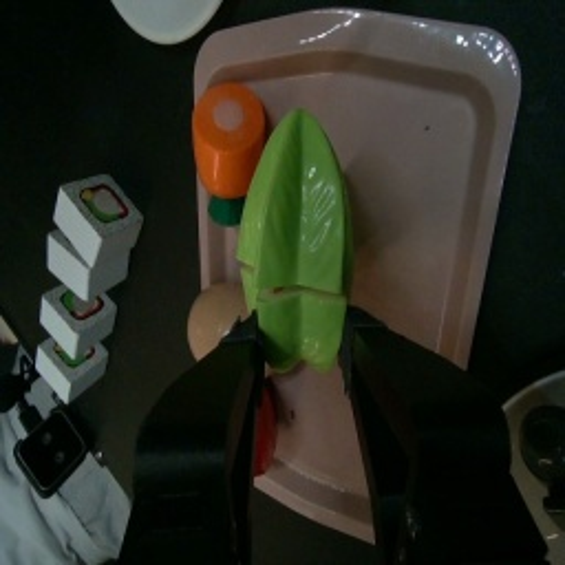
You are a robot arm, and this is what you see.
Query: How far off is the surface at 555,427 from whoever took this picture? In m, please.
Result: 0.145 m.
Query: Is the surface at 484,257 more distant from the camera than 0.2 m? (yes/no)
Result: no
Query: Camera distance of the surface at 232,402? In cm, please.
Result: Approximately 8.2 cm.
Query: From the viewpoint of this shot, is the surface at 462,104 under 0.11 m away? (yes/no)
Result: no
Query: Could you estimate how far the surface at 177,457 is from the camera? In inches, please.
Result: Somewhere near 2.8 in.
